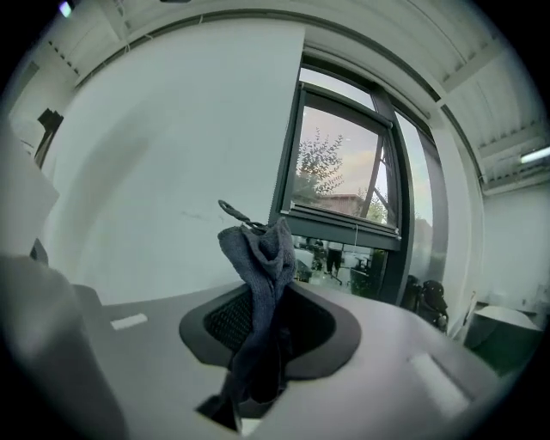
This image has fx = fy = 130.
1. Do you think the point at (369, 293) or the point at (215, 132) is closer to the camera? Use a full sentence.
Looking at the point at (369, 293) and the point at (215, 132), what sits nearer the lens is the point at (215, 132).
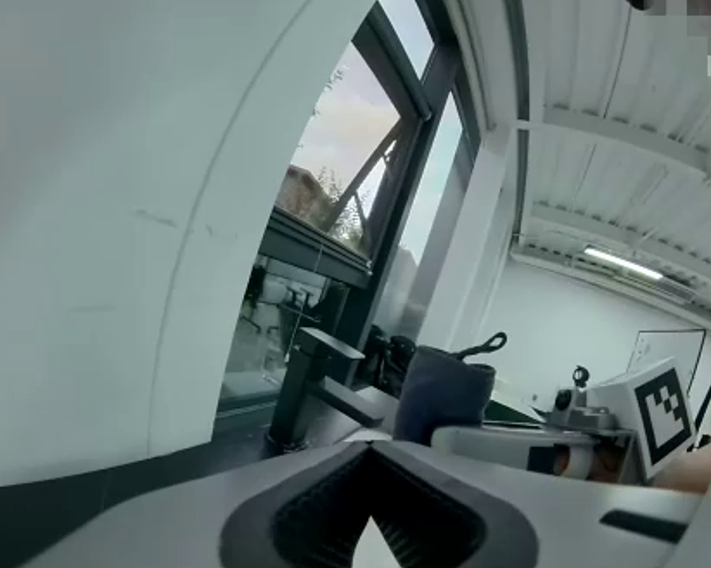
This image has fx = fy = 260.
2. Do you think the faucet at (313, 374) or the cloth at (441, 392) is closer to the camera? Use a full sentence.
Looking at the faucet at (313, 374) and the cloth at (441, 392), what sits nearer the lens is the cloth.
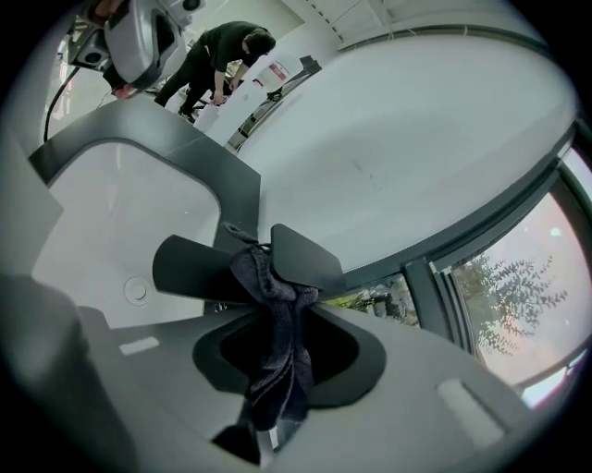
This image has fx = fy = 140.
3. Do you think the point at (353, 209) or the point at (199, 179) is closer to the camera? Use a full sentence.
Looking at the point at (353, 209) and the point at (199, 179), what sits nearer the lens is the point at (353, 209).
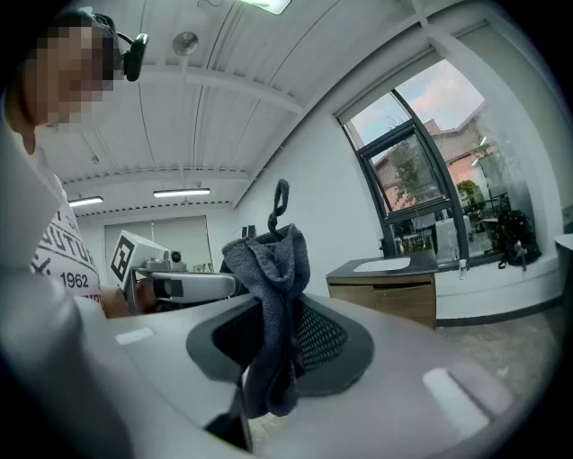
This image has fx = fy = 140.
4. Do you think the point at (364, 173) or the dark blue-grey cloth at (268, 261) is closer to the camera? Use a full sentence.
Looking at the point at (364, 173) and the dark blue-grey cloth at (268, 261), what sits nearer the lens is the dark blue-grey cloth at (268, 261).
